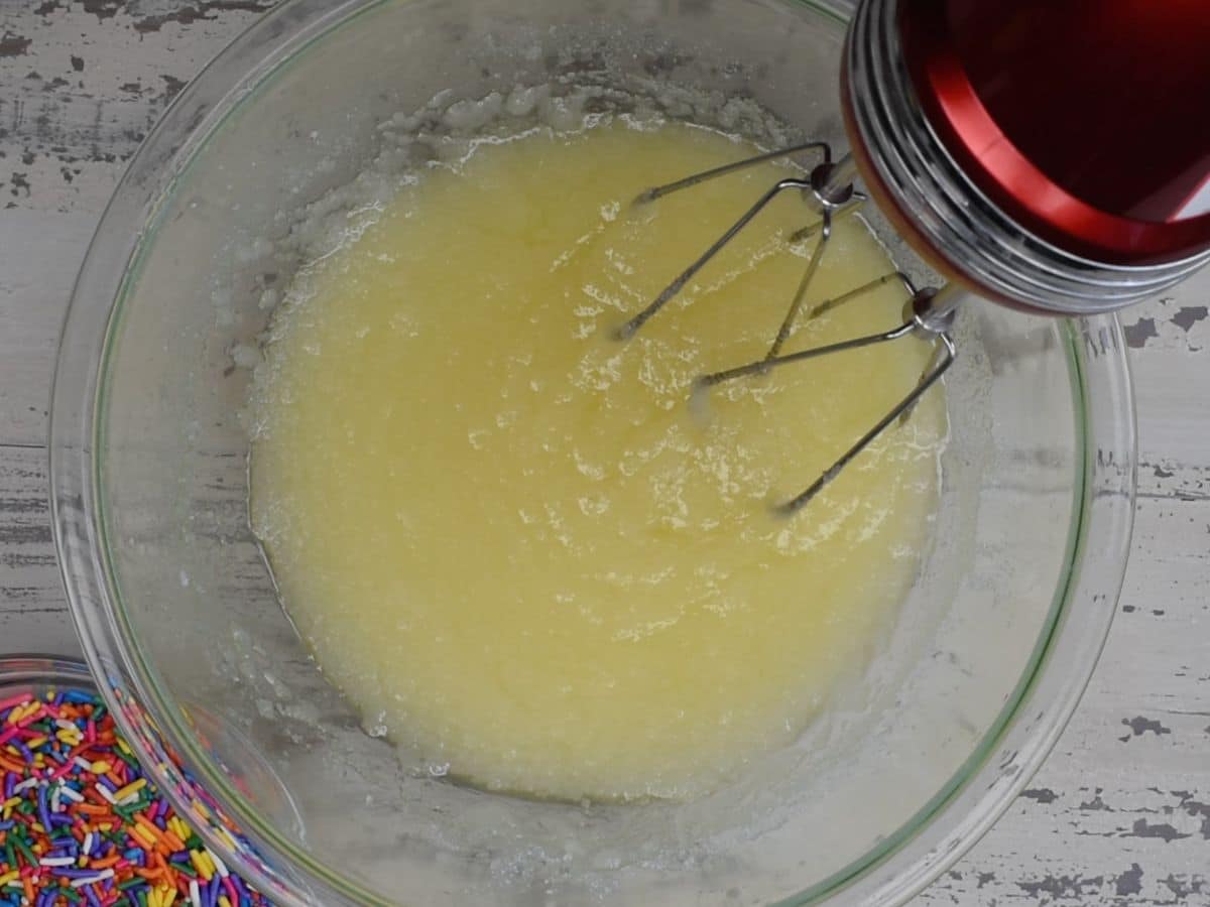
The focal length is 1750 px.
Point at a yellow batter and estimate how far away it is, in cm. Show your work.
Pixel: (586, 471)
Edges: (353, 238), (823, 702)
Size in the image = √((823 - 353)² + (702 - 238)²) = 660 px
True size ≈ 17.3 cm
Depth = focal length · true size / size in the image = 1750 · 17.3 / 660 = 45.9 cm
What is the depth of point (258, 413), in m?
0.464
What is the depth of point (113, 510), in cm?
43.4
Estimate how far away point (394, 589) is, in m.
0.455
